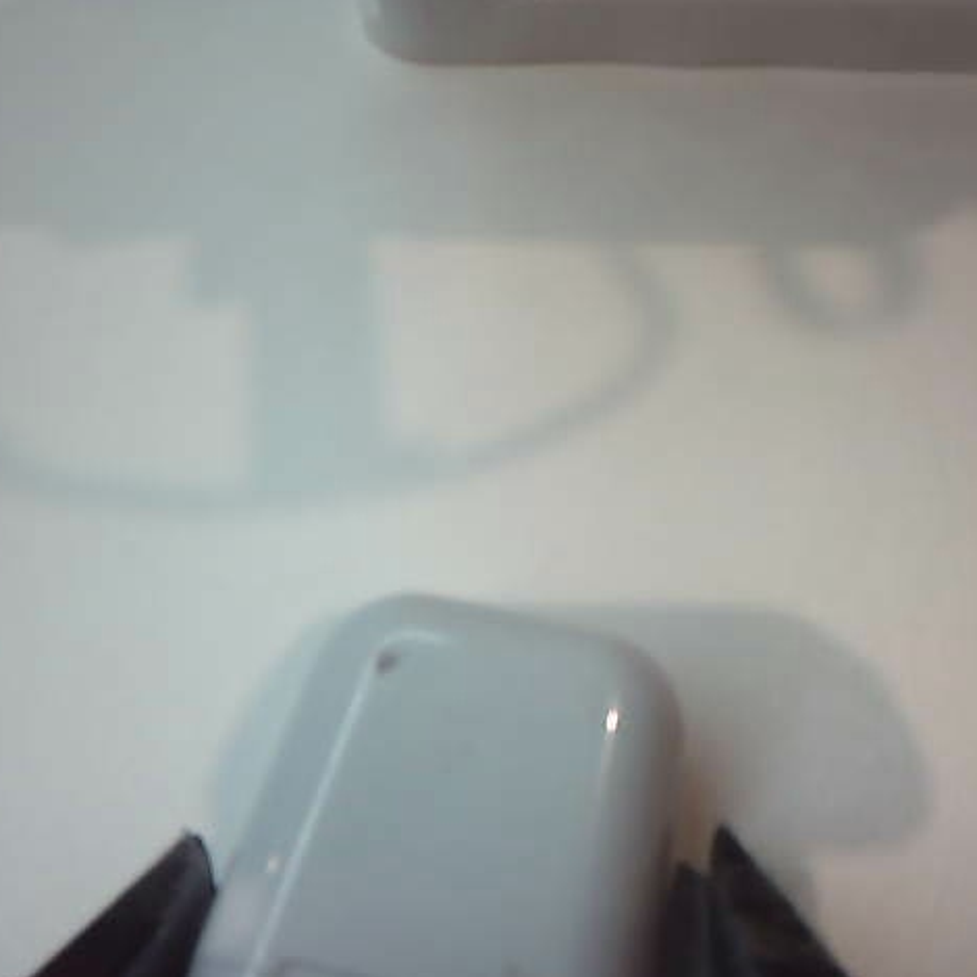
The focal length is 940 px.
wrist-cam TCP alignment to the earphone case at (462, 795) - Right: 1 millimetre and up: 9 millimetres.
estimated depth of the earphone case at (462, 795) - 92 millimetres.
